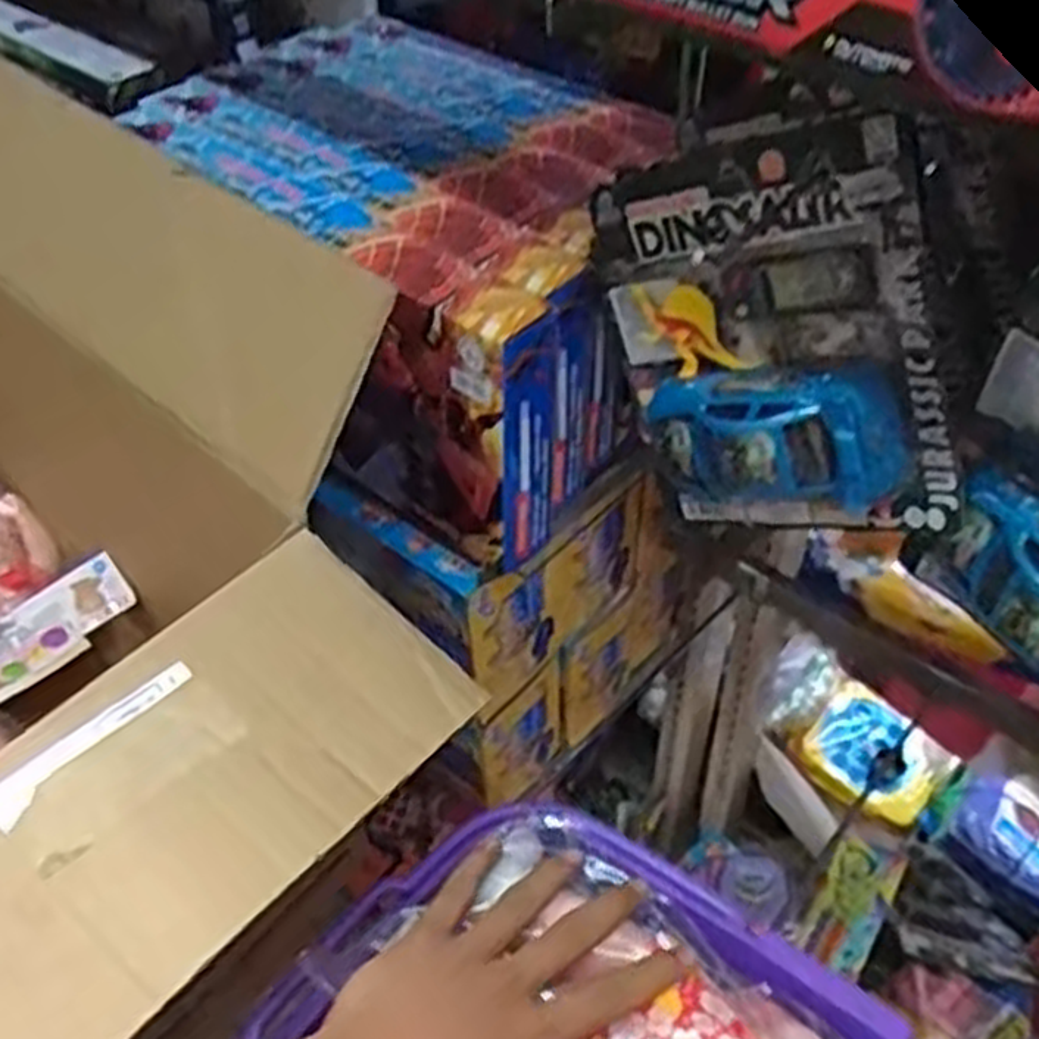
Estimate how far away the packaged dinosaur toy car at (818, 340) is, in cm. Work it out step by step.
Edges: (783, 129), (783, 522)
Physical size ≈ 21.7 cm
Apparent size = 522 - 129 = 393 px
Focal length ≈ 1080 px
Distance = focal length · physical size / apparent size = 1080 · 21.7 / 393 = 59.6 cm
